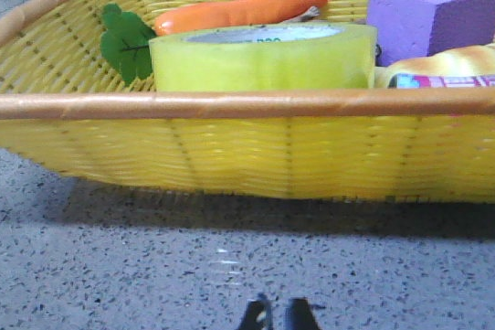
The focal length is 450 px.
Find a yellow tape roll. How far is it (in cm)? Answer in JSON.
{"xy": [296, 55], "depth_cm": 18.4}
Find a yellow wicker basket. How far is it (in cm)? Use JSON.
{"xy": [54, 105], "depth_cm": 16.3}
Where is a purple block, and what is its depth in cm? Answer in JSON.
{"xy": [416, 27], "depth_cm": 28.0}
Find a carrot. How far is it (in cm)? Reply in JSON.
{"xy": [235, 13], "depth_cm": 33.7}
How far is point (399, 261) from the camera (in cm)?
18.9
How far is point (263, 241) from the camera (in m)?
0.202
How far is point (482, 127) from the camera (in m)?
0.151
